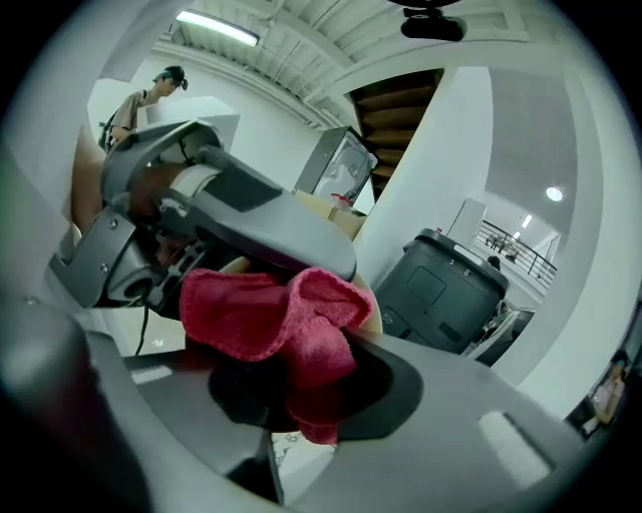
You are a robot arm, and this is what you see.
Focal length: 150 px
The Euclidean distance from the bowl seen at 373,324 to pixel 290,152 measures 131.1 in.
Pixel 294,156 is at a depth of 106.7 in.
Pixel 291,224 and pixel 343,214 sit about 28.8 in from each other.
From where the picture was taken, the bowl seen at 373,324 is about 3.5 in away.
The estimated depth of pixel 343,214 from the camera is 30.2 in.
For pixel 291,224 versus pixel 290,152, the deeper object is pixel 290,152.
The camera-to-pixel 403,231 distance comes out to 35.9 in.
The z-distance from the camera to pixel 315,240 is 3.1 in.
